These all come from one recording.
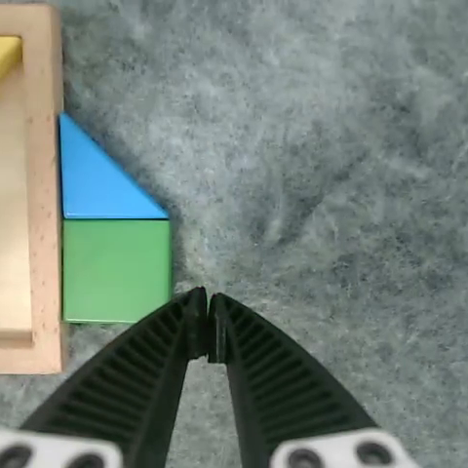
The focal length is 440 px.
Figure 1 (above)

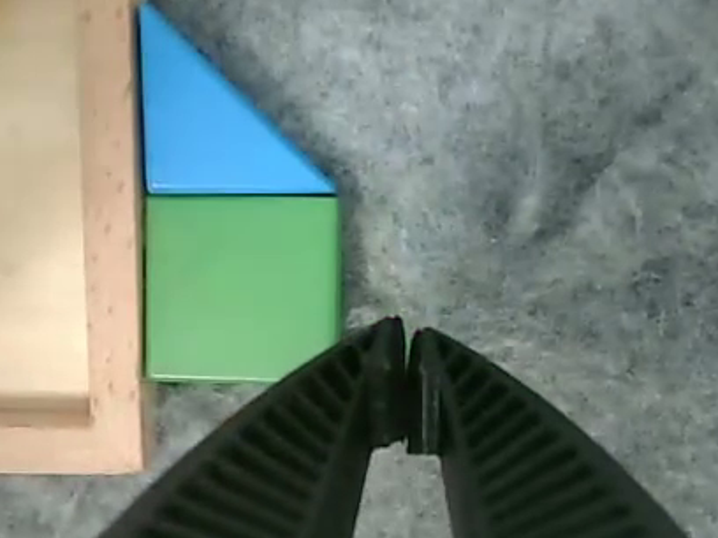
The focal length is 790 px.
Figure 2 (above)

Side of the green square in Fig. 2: left.
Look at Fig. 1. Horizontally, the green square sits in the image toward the left.
